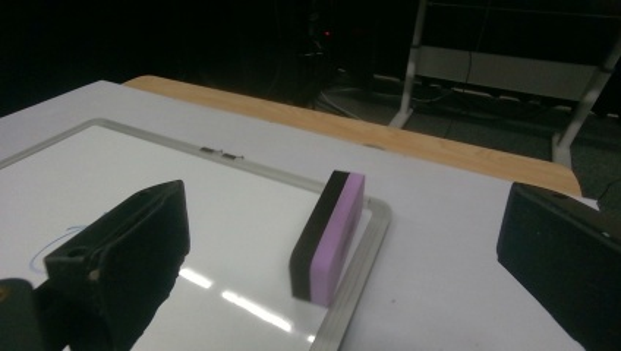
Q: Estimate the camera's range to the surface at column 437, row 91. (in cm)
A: The surface at column 437, row 91 sits about 206.5 cm away.
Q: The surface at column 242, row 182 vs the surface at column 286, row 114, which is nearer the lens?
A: The nearer one is the surface at column 242, row 182.
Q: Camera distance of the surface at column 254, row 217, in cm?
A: Around 30.7 cm.
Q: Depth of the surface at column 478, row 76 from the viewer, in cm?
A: The camera is 155.4 cm from the surface at column 478, row 76.
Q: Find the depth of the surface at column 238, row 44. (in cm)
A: Around 161.6 cm.
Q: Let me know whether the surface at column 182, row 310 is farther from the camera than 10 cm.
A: Yes.
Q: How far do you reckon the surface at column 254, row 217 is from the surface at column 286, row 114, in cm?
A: My estimate is 26.6 cm.
